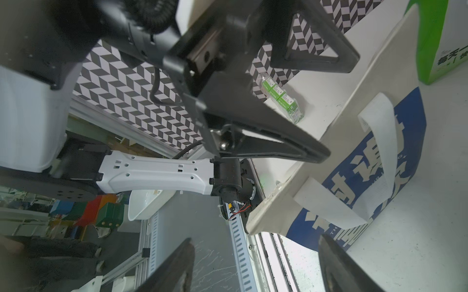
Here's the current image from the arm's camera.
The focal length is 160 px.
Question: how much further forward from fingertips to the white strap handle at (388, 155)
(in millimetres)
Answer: The white strap handle at (388, 155) is 98 millimetres ahead.

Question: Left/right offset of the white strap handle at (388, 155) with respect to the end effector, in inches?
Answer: Approximately 6.1 inches right.

